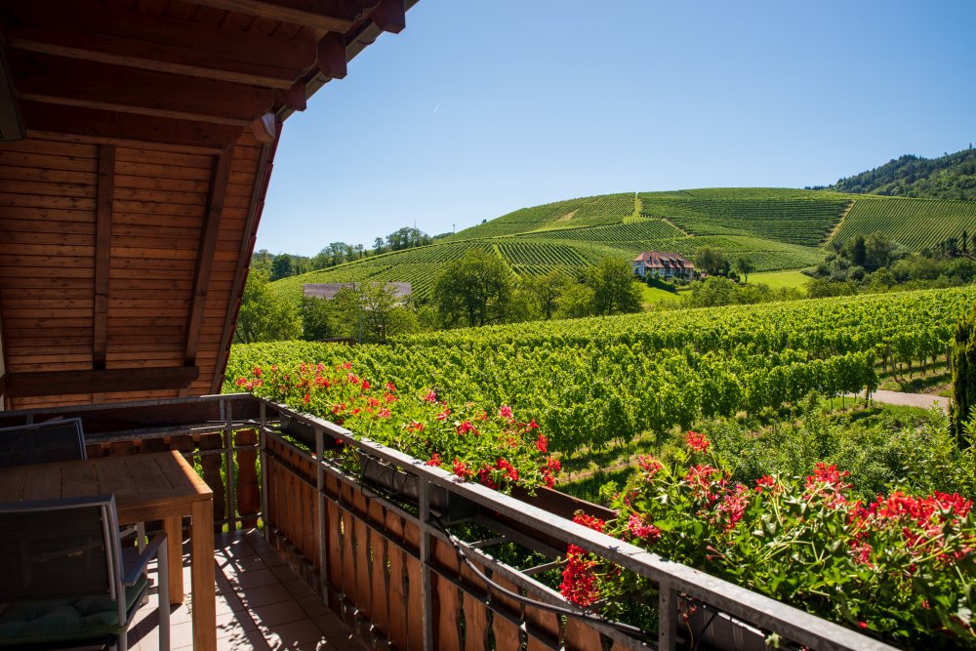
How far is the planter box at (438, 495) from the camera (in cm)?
218.8
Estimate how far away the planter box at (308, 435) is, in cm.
331.8
